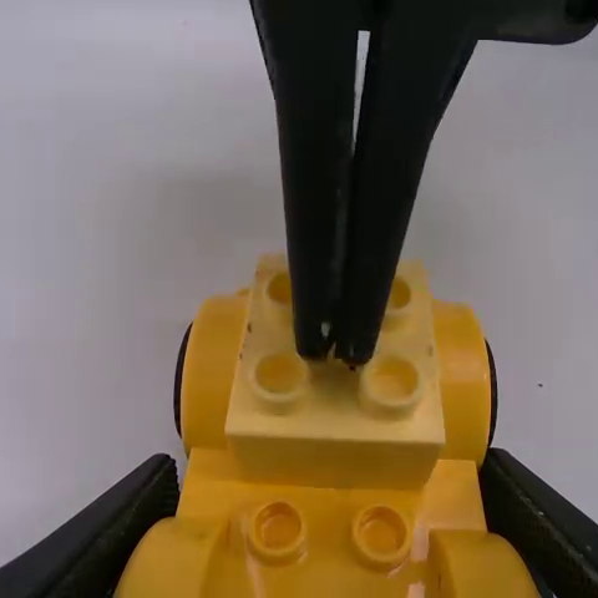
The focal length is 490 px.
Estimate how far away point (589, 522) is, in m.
0.065
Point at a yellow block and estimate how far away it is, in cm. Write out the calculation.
Location: (312, 424)
Edge pixels: (237, 368), (439, 377)
Size in the image = √((439 - 237)² + (377 - 368)²) = 202 px
Real size ≈ 3.1 cm
Depth = focal length × real size / size in the image = 490 × 3.1 / 202 = 7.5 cm
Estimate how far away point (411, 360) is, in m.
0.073
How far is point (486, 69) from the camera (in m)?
0.253
